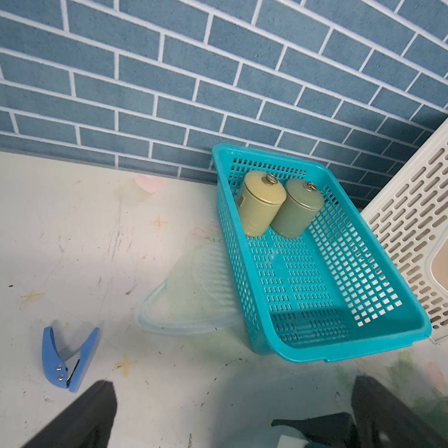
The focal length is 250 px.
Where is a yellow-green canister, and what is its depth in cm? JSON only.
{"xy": [299, 209], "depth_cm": 45.7}
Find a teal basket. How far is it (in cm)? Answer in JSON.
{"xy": [329, 304], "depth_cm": 44.4}
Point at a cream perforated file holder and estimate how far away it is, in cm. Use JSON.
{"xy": [411, 215], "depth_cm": 43.2}
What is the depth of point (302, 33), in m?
0.394
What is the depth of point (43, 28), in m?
0.339
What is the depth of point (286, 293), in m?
0.426
